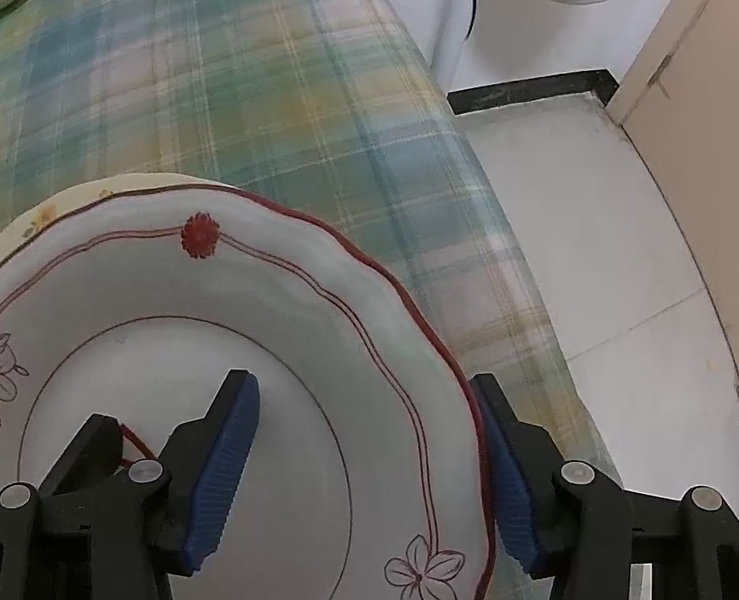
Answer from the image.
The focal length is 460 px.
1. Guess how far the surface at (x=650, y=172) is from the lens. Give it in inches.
Roughly 40.3 in.
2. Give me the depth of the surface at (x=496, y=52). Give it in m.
0.866 m or so.
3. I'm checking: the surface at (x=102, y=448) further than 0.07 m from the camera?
yep
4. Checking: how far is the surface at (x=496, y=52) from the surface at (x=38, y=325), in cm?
About 99.9 cm apart.
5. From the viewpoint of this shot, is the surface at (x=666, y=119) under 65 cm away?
nope
